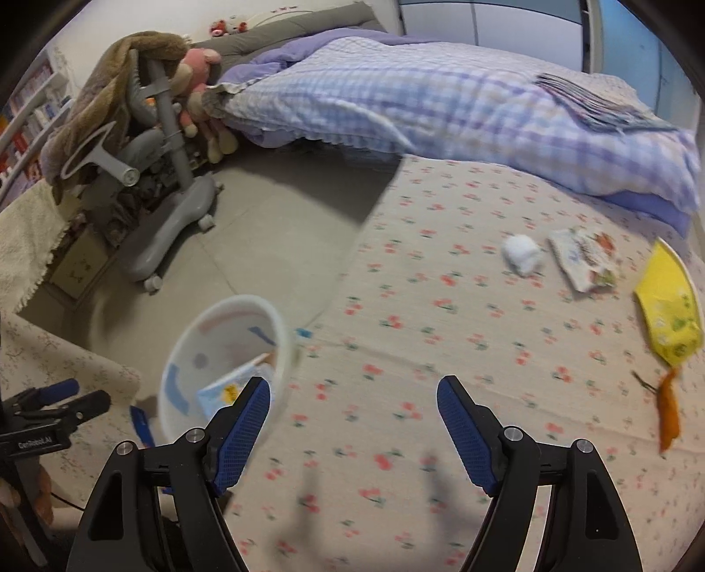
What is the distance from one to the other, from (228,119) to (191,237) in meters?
0.611

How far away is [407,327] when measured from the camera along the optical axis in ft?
0.709

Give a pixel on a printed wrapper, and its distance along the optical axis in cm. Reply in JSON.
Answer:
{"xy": [580, 260], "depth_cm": 19.4}

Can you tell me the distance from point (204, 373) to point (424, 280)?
0.294 m

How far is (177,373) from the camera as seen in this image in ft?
0.906

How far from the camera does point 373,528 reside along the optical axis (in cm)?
13.9

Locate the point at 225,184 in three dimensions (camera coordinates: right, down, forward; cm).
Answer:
(-63.9, -62.0, 112.8)

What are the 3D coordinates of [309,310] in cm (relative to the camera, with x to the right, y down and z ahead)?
(-10.6, 0.2, 63.7)

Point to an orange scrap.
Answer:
[667, 410]

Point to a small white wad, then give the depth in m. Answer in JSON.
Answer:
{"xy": [521, 255], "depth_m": 0.208}

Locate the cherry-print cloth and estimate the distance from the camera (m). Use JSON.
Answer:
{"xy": [441, 353], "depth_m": 0.197}

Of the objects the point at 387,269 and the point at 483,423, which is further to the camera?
the point at 387,269

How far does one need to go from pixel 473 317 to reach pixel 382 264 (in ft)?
0.337

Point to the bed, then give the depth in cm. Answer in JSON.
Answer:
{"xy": [441, 101], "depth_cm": 35.7}

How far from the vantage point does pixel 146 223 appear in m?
0.934

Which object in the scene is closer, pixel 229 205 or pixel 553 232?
pixel 553 232

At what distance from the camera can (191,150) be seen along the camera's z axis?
116.8cm

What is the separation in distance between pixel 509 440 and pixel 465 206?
0.900 ft

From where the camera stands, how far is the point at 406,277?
9.63 inches

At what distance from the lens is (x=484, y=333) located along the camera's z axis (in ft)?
0.646

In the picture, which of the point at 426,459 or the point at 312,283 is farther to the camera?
the point at 312,283

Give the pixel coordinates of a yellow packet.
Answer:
[669,308]

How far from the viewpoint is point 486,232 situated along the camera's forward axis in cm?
24.9
